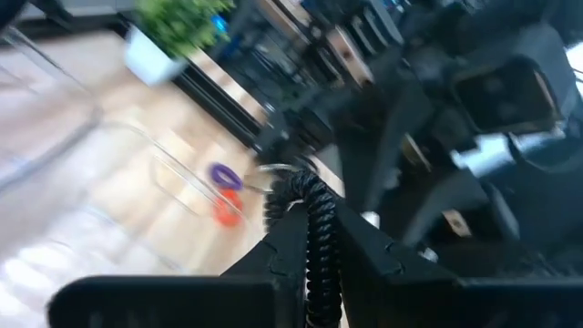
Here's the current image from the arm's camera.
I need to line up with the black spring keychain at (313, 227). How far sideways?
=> Left 0.4 cm.
